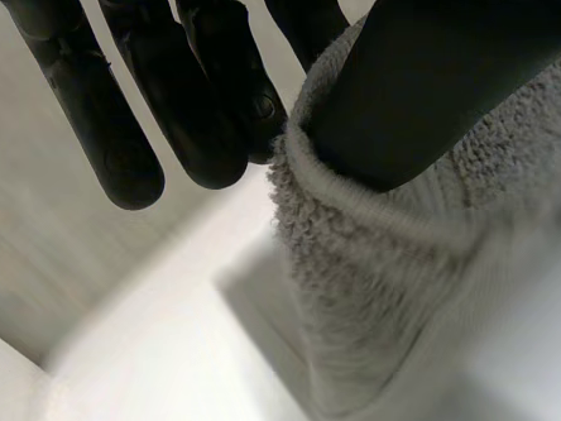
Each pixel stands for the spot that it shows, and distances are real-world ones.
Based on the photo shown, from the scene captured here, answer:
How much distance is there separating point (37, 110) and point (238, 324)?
37.6cm

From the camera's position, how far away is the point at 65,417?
1.599 ft

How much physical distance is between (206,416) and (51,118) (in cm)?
42.0

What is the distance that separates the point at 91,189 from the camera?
2.030 feet

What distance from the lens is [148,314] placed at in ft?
1.759

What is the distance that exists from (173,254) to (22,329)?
0.712ft

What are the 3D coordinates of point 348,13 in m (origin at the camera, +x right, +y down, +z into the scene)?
(0.093, -0.274, 0.678)

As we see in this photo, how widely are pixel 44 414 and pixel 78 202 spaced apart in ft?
0.800

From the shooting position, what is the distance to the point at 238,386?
1.101ft

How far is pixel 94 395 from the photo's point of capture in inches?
18.81

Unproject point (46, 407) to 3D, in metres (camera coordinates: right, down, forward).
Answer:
(-0.256, 0.215, 0.542)

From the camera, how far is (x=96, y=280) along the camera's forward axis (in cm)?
64.7

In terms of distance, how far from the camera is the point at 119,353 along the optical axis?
50.9 cm

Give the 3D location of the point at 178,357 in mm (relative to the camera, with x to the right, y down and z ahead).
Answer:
(-85, 122, 417)

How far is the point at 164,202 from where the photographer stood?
65.4 cm

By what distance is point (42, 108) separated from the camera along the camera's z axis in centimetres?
57.9
